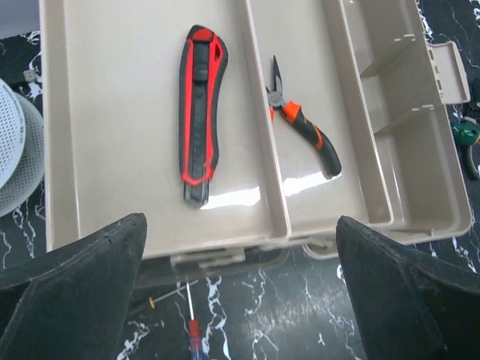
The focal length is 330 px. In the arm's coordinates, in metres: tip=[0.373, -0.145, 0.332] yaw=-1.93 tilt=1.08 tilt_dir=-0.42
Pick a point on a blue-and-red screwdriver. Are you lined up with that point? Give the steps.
Blue-and-red screwdriver: pixel (193, 341)
Going straight down, the gripper lands at: (224, 233)
Offset right in the image ≈ -0.026 m
Offset up in the image ≈ -0.130 m
Image right, in the arm's axes = (cos(yaw), sin(yaw)) = (cos(-1.93), sin(-1.93)) = (-0.352, -0.936)
Image up, in the arm's axes = (-sin(yaw), cos(yaw)) = (0.936, -0.352)
Move = offset right · image right + offset up · image up = -0.026 · (-0.352, -0.936) + (-0.130) · (0.936, -0.352) = (-0.113, 0.070) m
Target = tip + move = (0.373, -0.145) + (-0.113, 0.070) = (0.260, -0.075) m
Distance to move = √((-0.113)² + 0.070²) = 0.133 m
Lined up (within 0.02 m)? 0.133 ≥ 0.02, so no
